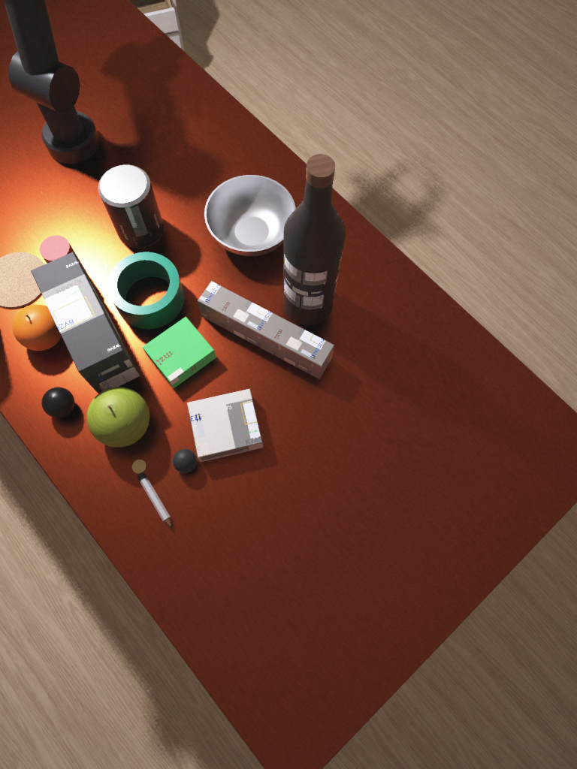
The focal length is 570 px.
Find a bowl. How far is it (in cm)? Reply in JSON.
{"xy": [249, 214], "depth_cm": 92.6}
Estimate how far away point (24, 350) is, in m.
0.85
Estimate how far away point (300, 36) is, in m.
2.13
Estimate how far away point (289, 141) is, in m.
1.97
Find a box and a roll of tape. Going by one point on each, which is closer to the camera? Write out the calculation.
Box: at (84, 324), depth ≈ 75.7 cm
Roll of tape: at (137, 272), depth ≈ 86.9 cm
Depths: 75.7 < 86.9
Answer: box
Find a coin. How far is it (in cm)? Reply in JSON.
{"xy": [139, 466], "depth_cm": 78.7}
